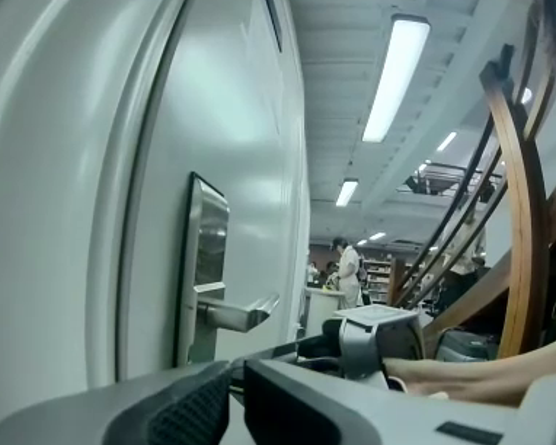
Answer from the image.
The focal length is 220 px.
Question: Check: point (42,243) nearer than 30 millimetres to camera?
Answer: Nope

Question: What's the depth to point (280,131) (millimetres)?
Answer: 625 millimetres or so.

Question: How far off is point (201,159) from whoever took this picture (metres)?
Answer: It's 0.203 metres away.

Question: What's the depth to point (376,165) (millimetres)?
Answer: Looks like 3023 millimetres.

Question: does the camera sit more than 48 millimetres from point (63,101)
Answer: Yep

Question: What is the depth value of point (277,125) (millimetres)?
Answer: I'd say 586 millimetres.

